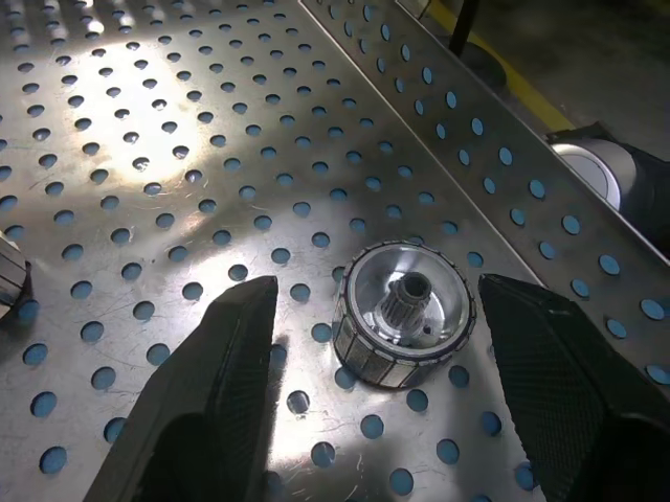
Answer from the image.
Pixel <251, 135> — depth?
0.16 meters
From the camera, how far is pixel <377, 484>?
0.10 meters
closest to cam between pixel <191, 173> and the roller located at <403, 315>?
the roller located at <403, 315>
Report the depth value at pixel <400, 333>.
0.10 meters
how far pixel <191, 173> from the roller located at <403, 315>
0.10 meters
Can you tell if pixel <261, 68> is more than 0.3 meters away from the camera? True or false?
false
